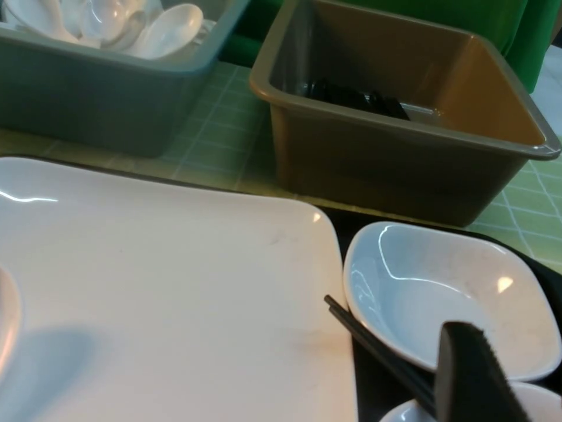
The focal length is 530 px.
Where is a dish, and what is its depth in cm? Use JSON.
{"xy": [429, 277], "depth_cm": 37.1}
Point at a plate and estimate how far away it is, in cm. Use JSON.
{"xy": [177, 277], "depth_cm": 31.9}
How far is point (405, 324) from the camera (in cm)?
32.7
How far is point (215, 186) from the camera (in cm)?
41.7
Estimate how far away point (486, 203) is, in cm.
41.7
